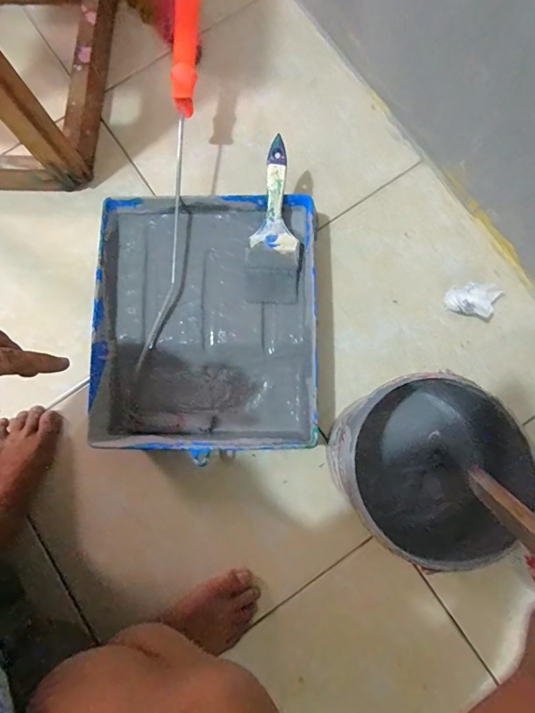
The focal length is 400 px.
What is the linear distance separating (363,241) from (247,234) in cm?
18.4

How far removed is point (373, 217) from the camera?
0.614 m

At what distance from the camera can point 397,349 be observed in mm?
561

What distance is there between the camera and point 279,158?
0.521 metres

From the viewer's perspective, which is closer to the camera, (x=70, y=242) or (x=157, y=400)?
(x=157, y=400)

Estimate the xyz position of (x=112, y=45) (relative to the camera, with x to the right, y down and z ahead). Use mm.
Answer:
(-245, -491, 634)

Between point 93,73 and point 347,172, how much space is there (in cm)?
42.0

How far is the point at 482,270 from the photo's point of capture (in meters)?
0.593

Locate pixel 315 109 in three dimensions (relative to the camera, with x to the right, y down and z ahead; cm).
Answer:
(7.7, -40.1, 65.0)

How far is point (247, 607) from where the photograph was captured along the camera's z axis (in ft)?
1.686

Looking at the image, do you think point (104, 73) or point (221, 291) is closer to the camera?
point (221, 291)

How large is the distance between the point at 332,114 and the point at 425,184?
0.189 meters

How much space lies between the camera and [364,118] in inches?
25.76

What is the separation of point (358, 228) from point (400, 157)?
0.138 m

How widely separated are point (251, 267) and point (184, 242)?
0.332 feet

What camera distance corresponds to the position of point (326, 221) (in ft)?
2.031

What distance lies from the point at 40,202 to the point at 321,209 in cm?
44.0

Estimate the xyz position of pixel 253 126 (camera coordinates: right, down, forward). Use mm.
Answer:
(-23, -366, 638)

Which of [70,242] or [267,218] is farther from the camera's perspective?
[70,242]

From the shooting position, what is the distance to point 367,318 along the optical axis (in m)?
0.583

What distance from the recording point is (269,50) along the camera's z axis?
2.224 feet
